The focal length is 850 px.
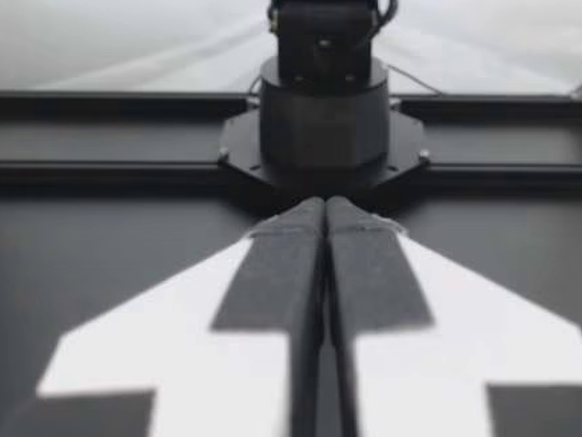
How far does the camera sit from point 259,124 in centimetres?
77.0

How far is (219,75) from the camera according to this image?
42.08 inches

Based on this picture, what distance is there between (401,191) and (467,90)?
0.33 meters

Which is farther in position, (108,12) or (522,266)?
(108,12)

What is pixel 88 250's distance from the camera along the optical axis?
709 mm

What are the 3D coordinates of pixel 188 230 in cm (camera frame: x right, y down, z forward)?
(-8.6, 1.0, 72.9)

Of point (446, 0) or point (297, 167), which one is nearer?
point (297, 167)

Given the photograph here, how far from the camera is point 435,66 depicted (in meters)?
1.04

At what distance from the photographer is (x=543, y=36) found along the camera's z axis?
100.3 cm

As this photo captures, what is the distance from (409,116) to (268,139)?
172 mm

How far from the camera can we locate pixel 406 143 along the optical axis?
2.622 ft

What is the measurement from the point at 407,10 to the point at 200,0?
24.8cm

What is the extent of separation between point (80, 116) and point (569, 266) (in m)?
0.54

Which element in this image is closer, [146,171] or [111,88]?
[146,171]

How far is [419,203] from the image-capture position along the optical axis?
2.479ft

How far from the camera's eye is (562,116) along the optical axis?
903 mm

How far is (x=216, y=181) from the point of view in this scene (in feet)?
2.60

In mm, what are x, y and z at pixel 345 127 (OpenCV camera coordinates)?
(46, -77, 722)

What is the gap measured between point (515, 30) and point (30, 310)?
2.153 feet

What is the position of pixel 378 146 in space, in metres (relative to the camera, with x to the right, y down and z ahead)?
(0.078, -0.064, 0.756)

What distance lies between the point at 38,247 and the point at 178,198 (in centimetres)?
13.0
